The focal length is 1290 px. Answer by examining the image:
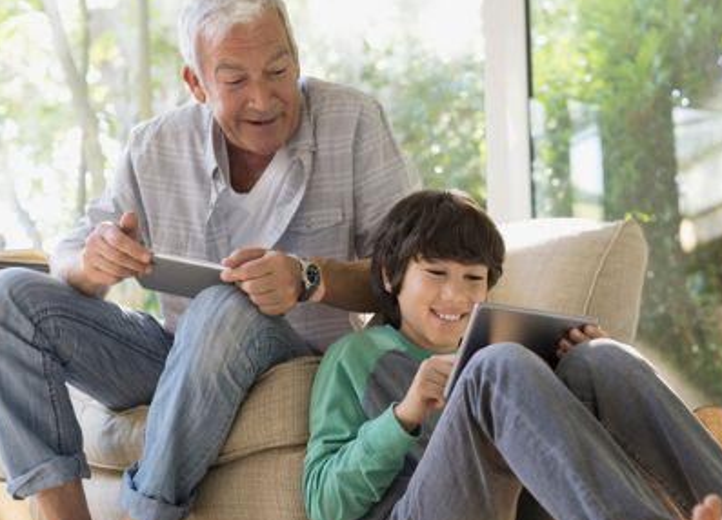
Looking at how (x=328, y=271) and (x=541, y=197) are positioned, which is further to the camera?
(x=541, y=197)

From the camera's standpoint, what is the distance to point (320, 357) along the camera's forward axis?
6.50 ft

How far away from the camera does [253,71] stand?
2.14m

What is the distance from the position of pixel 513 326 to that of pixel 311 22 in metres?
2.77

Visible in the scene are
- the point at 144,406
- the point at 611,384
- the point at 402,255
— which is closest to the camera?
the point at 611,384

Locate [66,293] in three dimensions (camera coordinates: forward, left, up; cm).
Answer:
(206, 46, -5)

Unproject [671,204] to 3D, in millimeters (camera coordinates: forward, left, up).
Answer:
(3636, -886, 159)

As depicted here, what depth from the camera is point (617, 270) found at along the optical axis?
2159 mm

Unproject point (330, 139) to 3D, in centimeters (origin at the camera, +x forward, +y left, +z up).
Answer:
(220, 5, 20)

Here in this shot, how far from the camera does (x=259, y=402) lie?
1.91 meters

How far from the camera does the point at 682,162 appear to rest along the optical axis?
11.9 ft

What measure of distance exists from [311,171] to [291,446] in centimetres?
51

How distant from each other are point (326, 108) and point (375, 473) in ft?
2.71

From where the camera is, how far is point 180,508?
1896 mm

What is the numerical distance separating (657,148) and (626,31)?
1.23 feet

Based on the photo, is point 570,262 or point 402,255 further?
point 570,262

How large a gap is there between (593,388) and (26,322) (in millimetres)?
982

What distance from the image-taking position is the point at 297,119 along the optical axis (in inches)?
87.6

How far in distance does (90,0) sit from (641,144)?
1.76m

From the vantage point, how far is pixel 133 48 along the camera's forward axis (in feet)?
13.4

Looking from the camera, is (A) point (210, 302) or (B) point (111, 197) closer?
(A) point (210, 302)

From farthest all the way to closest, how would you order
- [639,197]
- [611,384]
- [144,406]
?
[639,197], [144,406], [611,384]

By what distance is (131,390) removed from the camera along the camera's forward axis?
2.13 m
